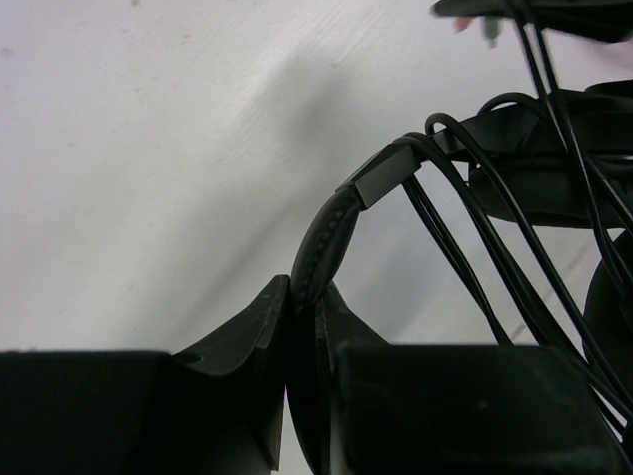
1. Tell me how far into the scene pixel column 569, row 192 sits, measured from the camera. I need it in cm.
14.1 centimetres.
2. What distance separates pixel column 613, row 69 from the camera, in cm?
40.2 centimetres.
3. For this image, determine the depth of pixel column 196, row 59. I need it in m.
0.330 metres.
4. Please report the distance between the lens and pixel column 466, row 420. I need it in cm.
3.0 centimetres.
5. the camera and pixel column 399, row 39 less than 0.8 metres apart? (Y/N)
Y.
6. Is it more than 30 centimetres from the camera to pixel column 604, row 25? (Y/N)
N.
